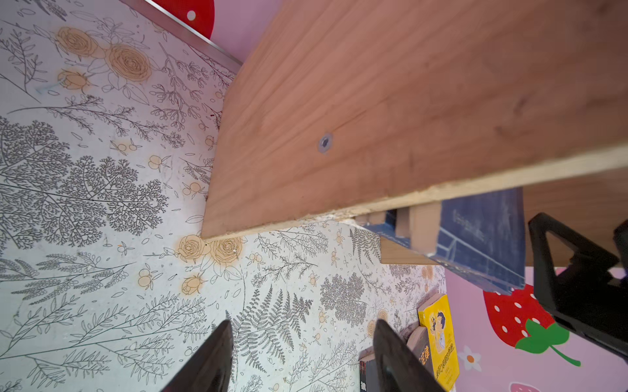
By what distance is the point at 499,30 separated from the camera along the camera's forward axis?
64 mm

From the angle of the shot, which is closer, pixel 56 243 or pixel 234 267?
pixel 56 243

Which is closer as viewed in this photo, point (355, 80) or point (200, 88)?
point (355, 80)

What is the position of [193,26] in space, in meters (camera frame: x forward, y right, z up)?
(0.306, -0.156, 0.231)

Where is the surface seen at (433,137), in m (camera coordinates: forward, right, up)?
(0.072, 0.042, 0.020)

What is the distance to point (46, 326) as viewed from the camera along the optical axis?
177mm

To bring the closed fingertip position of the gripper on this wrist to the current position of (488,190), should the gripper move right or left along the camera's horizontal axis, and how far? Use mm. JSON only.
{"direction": "right", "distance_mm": 54}

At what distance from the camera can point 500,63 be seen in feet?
0.20

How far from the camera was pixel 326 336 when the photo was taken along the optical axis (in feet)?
1.17

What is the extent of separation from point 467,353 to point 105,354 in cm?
87.9

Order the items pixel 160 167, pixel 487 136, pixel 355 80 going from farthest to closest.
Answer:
pixel 160 167, pixel 355 80, pixel 487 136

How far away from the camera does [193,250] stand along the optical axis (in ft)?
0.83

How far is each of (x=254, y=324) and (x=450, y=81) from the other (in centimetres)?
30.3

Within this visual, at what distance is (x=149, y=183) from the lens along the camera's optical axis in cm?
23.7

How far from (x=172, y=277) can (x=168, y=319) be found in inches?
1.55

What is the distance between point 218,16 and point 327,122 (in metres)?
0.30

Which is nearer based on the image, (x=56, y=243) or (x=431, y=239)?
(x=431, y=239)

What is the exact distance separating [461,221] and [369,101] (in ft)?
0.21

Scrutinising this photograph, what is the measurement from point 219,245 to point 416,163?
0.830ft

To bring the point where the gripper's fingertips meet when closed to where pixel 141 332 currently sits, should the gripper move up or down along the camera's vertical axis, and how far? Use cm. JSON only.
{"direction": "down", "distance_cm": 6.6}

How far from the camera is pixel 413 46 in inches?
3.39

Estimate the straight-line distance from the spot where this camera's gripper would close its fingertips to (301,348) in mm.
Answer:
273

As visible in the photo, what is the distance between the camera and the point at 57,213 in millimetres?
191

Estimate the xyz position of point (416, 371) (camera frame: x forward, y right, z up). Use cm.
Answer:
(6.5, 3.3, -4.7)

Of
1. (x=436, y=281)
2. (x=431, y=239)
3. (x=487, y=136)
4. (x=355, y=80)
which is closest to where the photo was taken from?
(x=487, y=136)

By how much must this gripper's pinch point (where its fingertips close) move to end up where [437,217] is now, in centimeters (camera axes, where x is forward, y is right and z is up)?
(-1.0, 5.1, 4.5)

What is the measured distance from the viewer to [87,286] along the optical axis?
195mm
